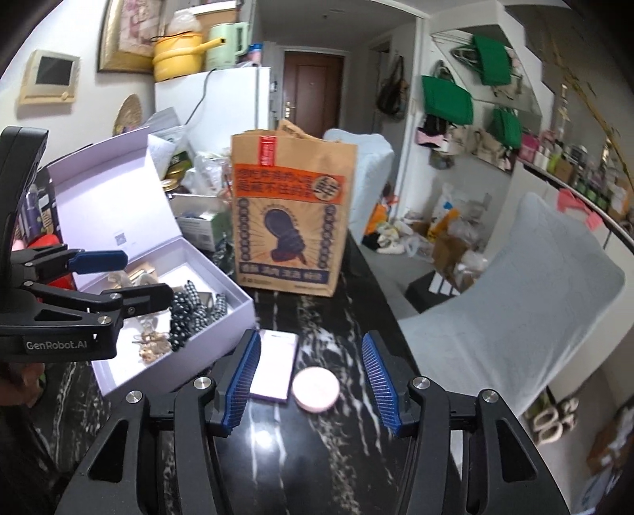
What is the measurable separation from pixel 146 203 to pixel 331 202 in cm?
33.7

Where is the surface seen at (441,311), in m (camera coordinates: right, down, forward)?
(0.423, 0.134, 0.711)

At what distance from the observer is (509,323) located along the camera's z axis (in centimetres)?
51.5

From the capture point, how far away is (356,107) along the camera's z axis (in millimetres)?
2819

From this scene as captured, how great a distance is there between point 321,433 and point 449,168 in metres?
2.228

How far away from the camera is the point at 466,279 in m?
1.318

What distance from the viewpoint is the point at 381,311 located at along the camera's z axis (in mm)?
368

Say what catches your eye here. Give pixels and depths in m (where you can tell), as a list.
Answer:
- round pink compact [316,389]: 0.242 m
- box [222,317]
- case [274,367]: 0.266 m
- brown paper bag [291,214]: 0.312 m
- pale blue cushioned chair [523,293]

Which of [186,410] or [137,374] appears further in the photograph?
[137,374]

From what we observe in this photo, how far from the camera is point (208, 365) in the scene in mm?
272

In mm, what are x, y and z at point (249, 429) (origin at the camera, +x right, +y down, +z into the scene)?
(-68, 171, 216)

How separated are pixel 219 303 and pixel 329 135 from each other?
76.3 cm

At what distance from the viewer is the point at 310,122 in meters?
3.325

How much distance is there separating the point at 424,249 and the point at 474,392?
150.5 centimetres

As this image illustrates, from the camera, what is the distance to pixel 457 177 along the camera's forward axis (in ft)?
5.888

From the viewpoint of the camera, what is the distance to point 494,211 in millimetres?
1563

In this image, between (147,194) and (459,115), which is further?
(459,115)

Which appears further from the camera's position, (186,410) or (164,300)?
(164,300)
